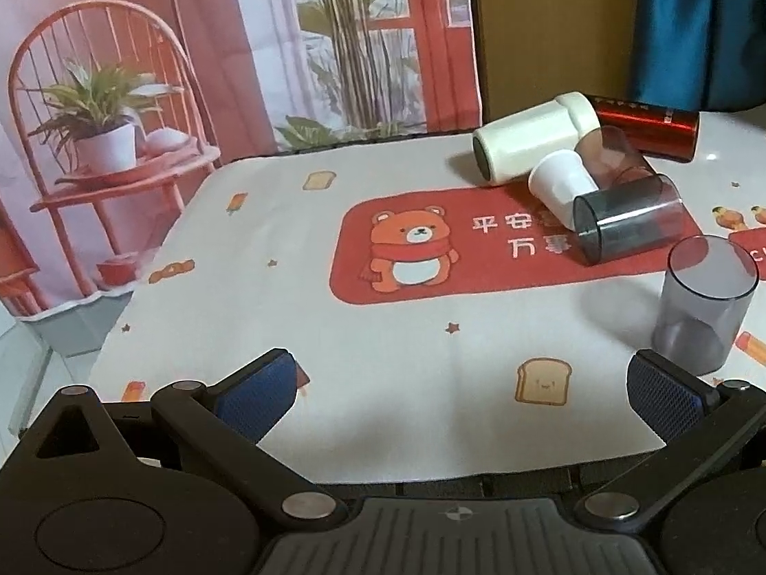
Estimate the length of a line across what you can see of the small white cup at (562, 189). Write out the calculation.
True span ≈ 5.6 cm
Edge pixels: (546, 206), (585, 167)
Apparent span = sqrt((585 - 546)^2 + (206 - 167)^2) = 55 px
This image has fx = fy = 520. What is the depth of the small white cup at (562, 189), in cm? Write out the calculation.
Distance from the camera = focal length * true span / apparent span = 520 * 5.6 / 55 = 52.9 cm
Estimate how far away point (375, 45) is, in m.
0.810
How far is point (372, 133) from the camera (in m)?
0.906
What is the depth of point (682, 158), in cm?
59.8
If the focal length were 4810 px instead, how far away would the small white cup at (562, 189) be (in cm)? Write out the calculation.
Distance from the camera = focal length * true span / apparent span = 4810 * 5.6 / 55 = 489.7 cm
